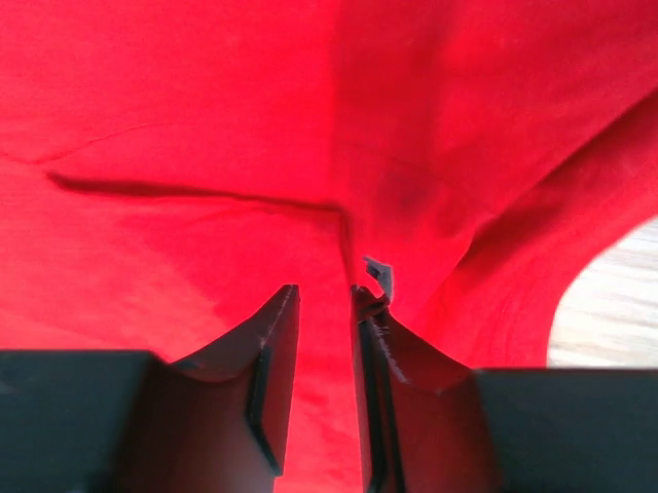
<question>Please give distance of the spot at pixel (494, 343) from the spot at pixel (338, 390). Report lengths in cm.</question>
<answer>9.2 centimeters</answer>
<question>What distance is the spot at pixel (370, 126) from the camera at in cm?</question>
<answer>14.5 centimeters</answer>
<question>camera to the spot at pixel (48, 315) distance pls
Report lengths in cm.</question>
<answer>28.0 centimeters</answer>
